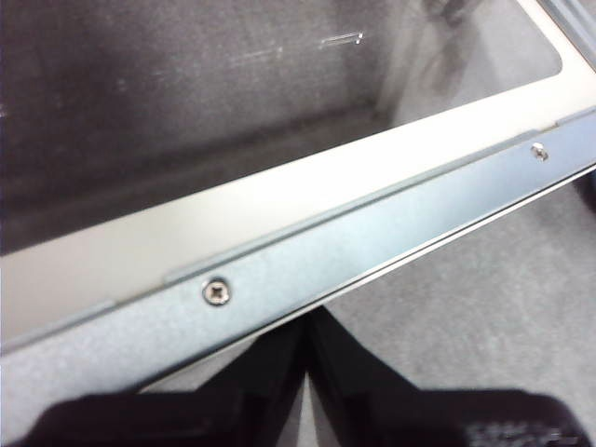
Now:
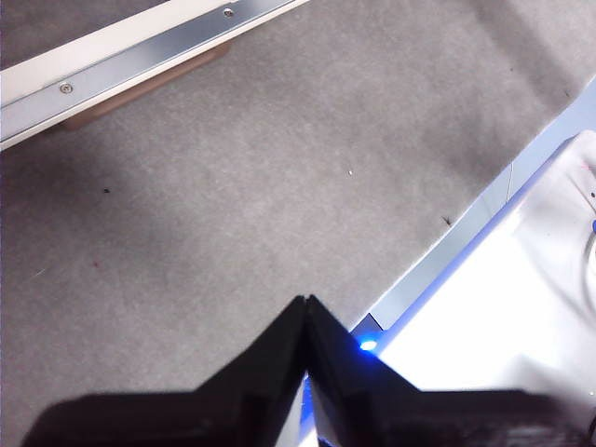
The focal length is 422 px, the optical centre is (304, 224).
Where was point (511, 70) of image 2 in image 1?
out of view
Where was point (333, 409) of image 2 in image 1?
on the gripper
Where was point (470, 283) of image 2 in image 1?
out of view
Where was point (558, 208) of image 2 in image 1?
out of view
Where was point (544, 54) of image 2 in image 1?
out of view
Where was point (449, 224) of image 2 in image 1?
out of view
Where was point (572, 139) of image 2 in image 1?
out of view
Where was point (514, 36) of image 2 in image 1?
out of view
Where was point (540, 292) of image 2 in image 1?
out of view
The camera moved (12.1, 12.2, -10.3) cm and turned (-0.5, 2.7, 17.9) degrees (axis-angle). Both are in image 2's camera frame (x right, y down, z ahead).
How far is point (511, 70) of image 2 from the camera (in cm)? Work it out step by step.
In image 1: out of view, so can't triangulate
Estimated depth: about 45.2 cm
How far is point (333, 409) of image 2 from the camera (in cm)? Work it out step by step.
In image 1: it moves with the camera, so can't triangulate
Estimated depth: about 8.2 cm
